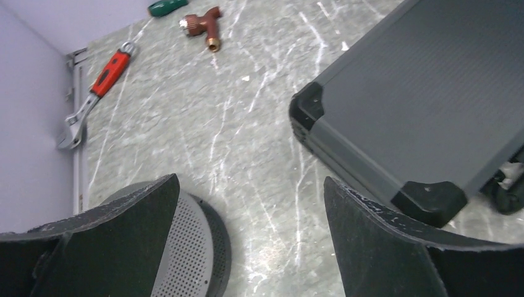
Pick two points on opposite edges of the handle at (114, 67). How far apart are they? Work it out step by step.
Physical span: about 10.3 cm
Opposite edges: (95, 94), (126, 52)
Span in the image = sqrt((126 - 95)^2 + (94 - 52)^2) = 52 px
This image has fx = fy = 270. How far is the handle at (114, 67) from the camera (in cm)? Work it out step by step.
Depth = focal length * physical span / span in the image = 270 * 10.3 / 52 = 53.5 cm
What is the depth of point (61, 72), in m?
0.600
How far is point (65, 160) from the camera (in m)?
0.516
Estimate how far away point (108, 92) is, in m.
0.539
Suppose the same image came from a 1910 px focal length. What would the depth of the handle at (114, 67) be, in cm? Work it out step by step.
Depth = focal length * physical span / span in the image = 1910 * 10.3 / 52 = 378.3 cm
